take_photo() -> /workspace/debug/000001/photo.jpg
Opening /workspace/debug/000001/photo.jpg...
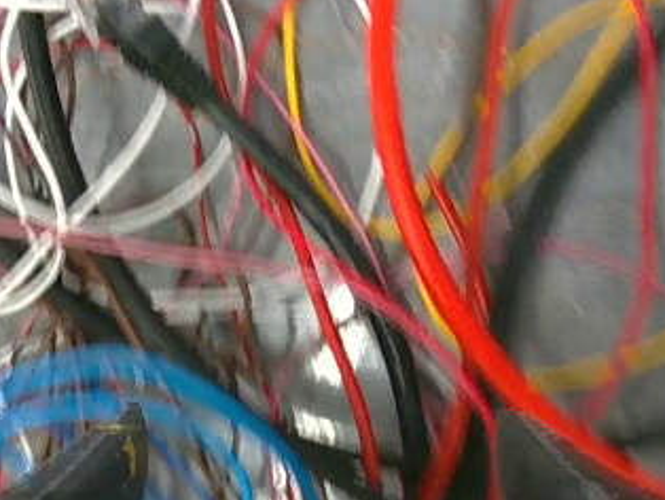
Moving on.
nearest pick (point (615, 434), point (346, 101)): point (615, 434)
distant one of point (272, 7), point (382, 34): point (272, 7)
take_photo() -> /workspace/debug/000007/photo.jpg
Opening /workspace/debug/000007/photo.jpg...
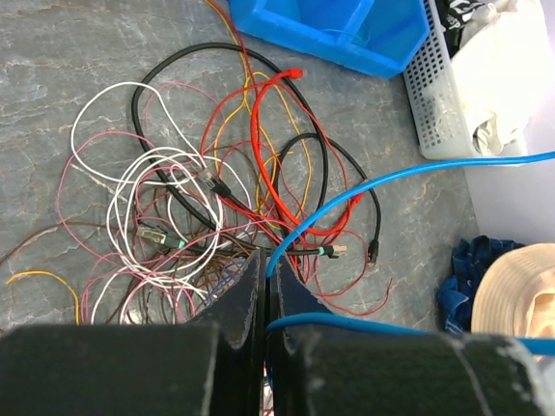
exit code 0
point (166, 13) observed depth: 42 cm
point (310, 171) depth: 51 cm
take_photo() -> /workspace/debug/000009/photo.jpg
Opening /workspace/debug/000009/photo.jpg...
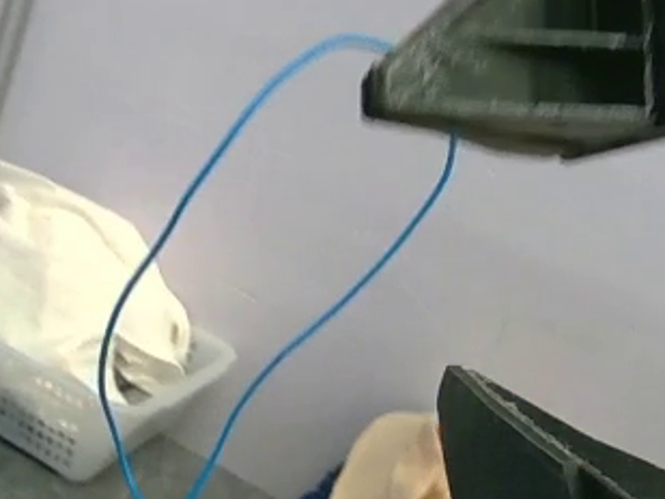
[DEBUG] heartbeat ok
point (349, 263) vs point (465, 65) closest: point (465, 65)
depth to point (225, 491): 82 cm
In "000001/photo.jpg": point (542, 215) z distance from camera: 19 cm
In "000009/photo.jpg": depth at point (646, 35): 26 cm
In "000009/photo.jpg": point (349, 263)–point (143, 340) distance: 22 cm
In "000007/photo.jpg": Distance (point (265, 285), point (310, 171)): 41 cm
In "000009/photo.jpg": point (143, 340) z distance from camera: 80 cm
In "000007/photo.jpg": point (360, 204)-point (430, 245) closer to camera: point (360, 204)
